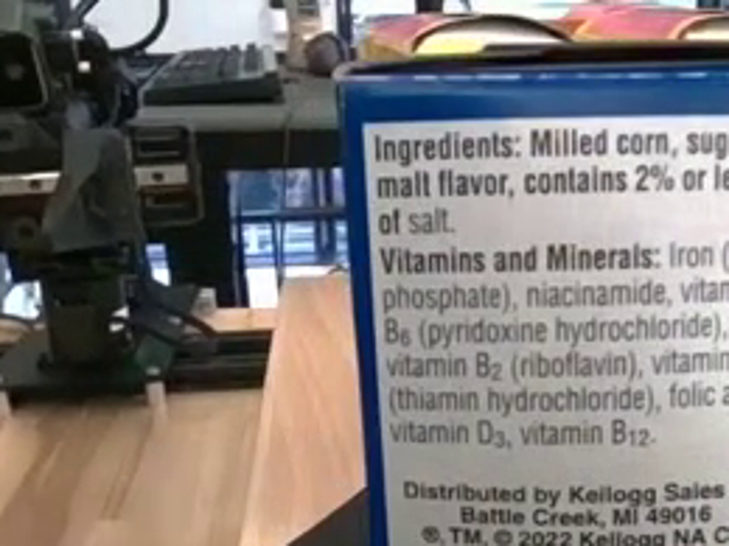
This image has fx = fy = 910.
From where this photo was taken, how far away is the blue cereal box at (x=578, y=421)?

Roughly 2.9 in.

I'd like to know which is nearer the camera: the spot at (x=239, y=264) or the spot at (x=180, y=533).

The spot at (x=180, y=533).

For this image, determine the depth of the spot at (x=1, y=15).

Roughly 19.3 in.

which of the spot at (x=248, y=351) and the spot at (x=576, y=410) does the camera see from farther away

The spot at (x=248, y=351).

How far is the spot at (x=211, y=273) from where the picture was taken?

Roughly 42.4 in.

How far apart are the spot at (x=1, y=15) and the blue cereal box at (x=578, y=421) in real space, point to point?

Roughly 18.9 in.

